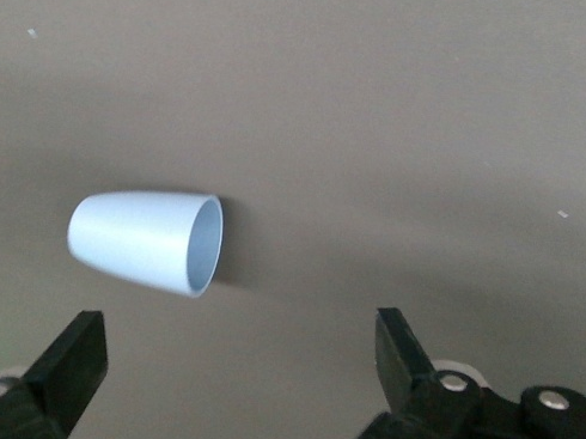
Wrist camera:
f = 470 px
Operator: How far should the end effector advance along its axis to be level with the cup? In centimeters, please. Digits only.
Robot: 17.8
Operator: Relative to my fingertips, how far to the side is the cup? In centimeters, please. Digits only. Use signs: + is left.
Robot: 8.2
